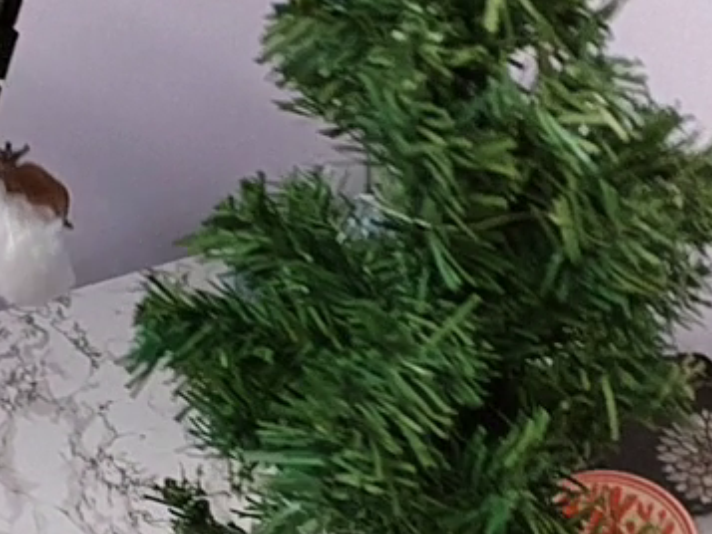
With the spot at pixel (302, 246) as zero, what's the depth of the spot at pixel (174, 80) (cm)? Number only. 60.7
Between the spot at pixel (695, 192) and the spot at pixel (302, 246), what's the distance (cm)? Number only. 12.5
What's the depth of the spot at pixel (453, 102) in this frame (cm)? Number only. 16.9
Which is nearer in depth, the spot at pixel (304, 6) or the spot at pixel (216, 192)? spot at pixel (304, 6)
